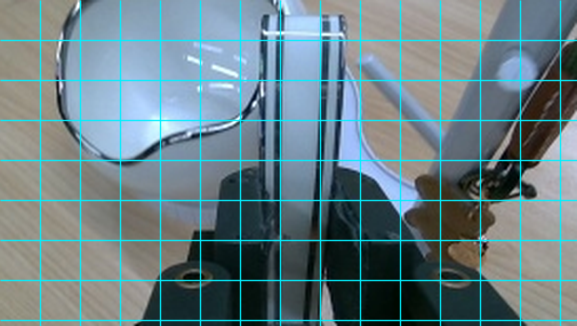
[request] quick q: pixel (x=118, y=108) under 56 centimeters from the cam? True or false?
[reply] True
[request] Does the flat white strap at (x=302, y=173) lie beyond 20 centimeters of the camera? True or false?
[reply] False
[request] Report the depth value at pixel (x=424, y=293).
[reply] 6.9 centimeters
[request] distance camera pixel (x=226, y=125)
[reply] 18.4 centimeters
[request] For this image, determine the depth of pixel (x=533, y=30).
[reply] 13.1 centimeters
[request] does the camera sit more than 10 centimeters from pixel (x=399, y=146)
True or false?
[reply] True
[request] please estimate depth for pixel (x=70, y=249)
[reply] 24.8 centimeters
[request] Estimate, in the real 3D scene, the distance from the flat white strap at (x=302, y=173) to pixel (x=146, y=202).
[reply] 19.5 centimeters
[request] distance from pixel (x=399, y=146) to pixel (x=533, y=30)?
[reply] 16.5 centimeters
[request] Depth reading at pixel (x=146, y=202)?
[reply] 26.5 centimeters
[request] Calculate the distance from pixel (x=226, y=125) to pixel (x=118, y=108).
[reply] 11.1 centimeters
